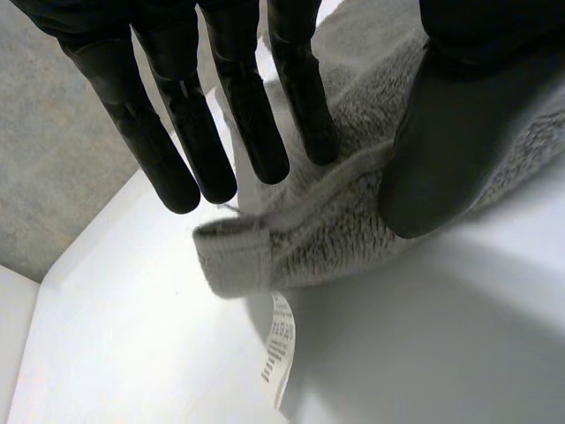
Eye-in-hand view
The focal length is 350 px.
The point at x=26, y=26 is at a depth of 517 mm.
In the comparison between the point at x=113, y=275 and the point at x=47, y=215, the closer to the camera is the point at x=113, y=275.
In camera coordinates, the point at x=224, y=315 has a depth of 237 mm.
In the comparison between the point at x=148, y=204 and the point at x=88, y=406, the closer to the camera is the point at x=88, y=406.
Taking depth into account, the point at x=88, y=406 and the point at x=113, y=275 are 164 mm apart.
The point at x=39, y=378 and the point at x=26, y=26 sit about 499 mm from each other.
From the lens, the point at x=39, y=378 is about 363 mm away.
